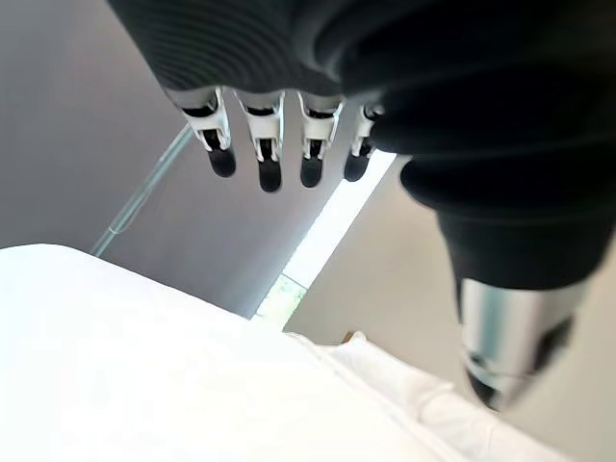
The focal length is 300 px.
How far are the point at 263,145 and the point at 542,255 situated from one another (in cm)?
14.3

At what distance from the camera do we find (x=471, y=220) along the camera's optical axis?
0.07m

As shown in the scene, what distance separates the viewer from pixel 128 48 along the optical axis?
3.245 feet

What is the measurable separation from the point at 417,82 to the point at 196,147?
52.76 inches

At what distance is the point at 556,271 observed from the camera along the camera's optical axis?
0.07 metres

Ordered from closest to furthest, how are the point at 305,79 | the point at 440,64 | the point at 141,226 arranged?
1. the point at 440,64
2. the point at 305,79
3. the point at 141,226

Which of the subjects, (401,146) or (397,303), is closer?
(401,146)

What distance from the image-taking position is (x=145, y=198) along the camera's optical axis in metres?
1.21

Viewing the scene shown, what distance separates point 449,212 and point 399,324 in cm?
129.0

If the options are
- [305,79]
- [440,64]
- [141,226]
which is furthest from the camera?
[141,226]

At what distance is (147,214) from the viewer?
4.063 ft

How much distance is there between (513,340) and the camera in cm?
9.1

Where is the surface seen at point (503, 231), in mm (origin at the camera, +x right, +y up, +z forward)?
(43, 4, 69)

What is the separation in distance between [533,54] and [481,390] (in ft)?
0.37

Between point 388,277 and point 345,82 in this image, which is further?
point 388,277

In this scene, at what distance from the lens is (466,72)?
5.4cm

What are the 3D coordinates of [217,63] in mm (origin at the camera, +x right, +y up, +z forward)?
(-25, 47, 76)

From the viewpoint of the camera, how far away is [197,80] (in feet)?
0.28

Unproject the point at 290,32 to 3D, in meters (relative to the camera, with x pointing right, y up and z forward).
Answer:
(-0.005, 0.045, 0.063)

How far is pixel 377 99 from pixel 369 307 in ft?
4.54

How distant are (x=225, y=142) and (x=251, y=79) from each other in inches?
3.46

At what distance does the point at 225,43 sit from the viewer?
7.0 cm

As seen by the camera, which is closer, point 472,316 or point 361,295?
point 472,316
